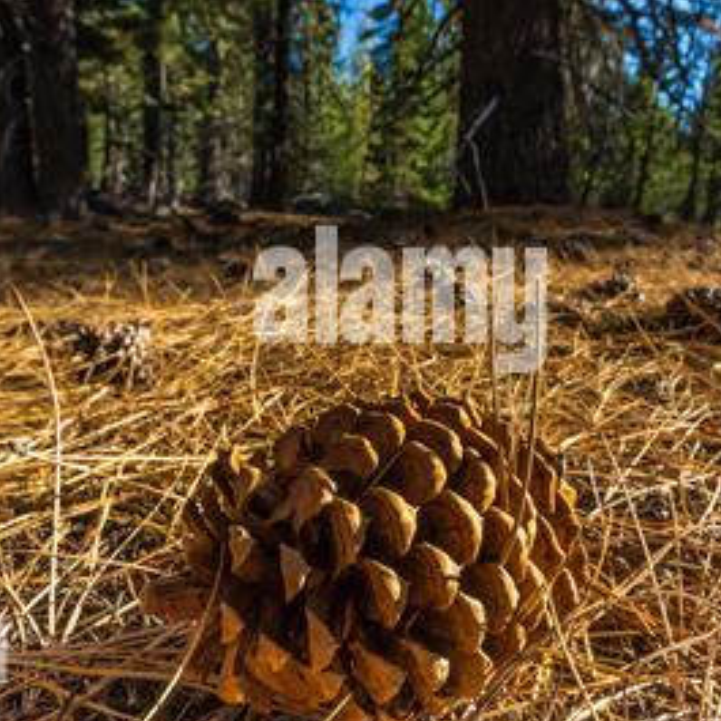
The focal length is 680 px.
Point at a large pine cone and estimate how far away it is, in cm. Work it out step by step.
Position in the image: (374, 564)
Edges: (151, 613), (569, 510)
Span in pixels = sqrt((569 - 151)^2 + (613 - 510)^2) = 431 px
True span ≈ 17.0 cm
Distance = focal length * true span / span in pixels = 680 * 17.0 / 431 = 26.8 cm
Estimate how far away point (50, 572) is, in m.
0.318
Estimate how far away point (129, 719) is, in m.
0.279
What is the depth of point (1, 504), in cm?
34.0
